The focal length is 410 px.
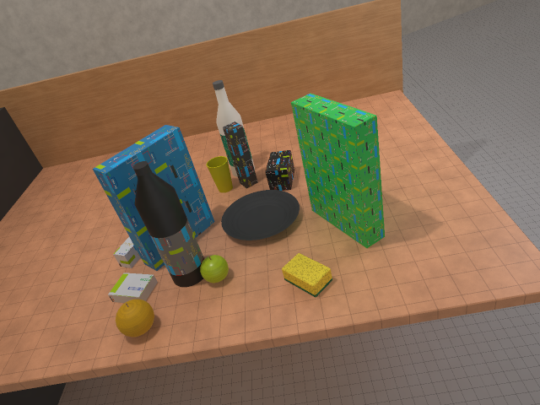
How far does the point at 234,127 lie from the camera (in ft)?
3.753

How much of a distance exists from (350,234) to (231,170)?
50.3 cm

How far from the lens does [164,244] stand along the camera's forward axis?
34.62 inches

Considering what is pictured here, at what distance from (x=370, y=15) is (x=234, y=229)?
3.001 feet

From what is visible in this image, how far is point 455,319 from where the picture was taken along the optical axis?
1448 millimetres

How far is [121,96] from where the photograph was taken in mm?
1548

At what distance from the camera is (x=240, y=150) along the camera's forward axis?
1.178 m

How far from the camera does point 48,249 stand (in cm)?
121.0

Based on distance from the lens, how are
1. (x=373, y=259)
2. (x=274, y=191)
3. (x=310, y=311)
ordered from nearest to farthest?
(x=310, y=311), (x=373, y=259), (x=274, y=191)

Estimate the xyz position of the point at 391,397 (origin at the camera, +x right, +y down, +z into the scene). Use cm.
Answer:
(38.1, 61.0, 127.7)

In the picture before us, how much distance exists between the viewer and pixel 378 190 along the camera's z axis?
86.8cm

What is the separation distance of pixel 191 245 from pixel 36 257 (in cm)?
57.6

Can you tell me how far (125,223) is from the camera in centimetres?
96.2

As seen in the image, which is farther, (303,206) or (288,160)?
(288,160)

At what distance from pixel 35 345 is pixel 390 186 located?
94.0 centimetres

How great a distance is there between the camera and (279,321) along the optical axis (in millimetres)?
822

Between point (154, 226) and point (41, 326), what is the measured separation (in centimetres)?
39.3

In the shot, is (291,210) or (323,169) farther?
(291,210)

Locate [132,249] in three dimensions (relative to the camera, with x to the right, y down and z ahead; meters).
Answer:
(-0.354, 0.121, 1.055)

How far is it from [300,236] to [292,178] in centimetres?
25.8

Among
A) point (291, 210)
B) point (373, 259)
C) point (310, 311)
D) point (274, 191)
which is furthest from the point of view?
point (274, 191)

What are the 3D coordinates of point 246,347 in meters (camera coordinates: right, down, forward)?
(-0.046, 0.285, 0.805)

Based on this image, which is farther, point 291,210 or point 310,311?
point 291,210
